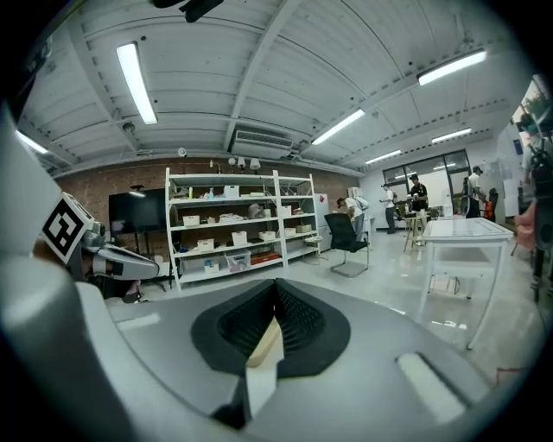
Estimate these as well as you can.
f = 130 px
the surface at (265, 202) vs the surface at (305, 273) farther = The surface at (265, 202).
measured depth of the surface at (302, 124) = 227cm.
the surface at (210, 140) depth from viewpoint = 232cm.
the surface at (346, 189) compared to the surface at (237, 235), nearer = The surface at (237, 235).
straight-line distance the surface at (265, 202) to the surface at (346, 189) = 319cm.
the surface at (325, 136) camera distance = 213cm.
